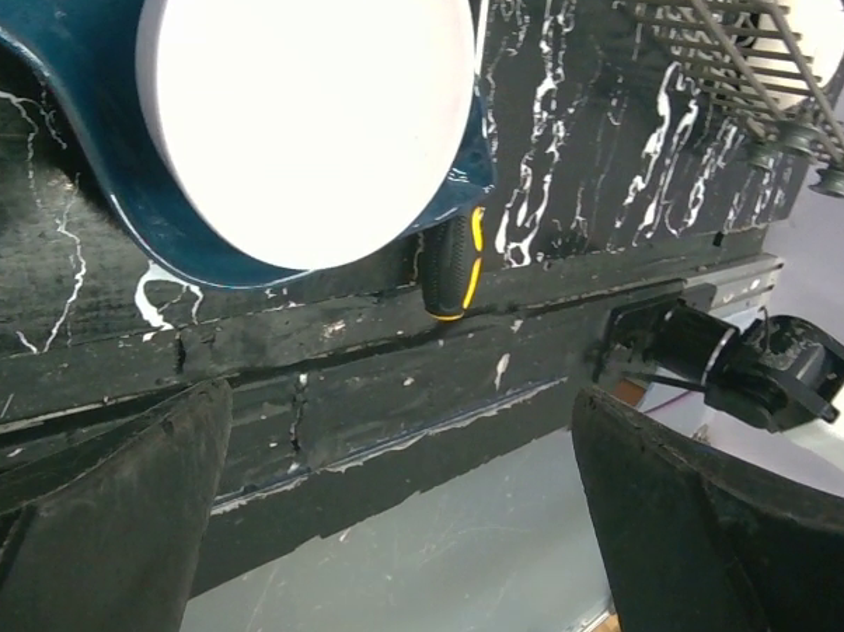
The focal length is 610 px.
Question: sideways offset the screwdriver located at (454, 240) vs gripper
Answer: 2.5 centimeters to the right

Question: How much space is there between your fingertips and the white bowl located at (306, 76)?
Answer: 9.3 centimeters

Question: Is the gripper going to be short of the rack located at (697, 16) even after moving 40 centimeters in the direction it points?
Answer: no

Question: Which way, and how far, should the hand shift sideways to be centered on the rack located at (697, 16)?
Answer: 14.3 centimeters to the right

Question: What advance is still needed to bring the fingertips level with the screwdriver located at (454, 240)?
Answer: 14.0 centimeters

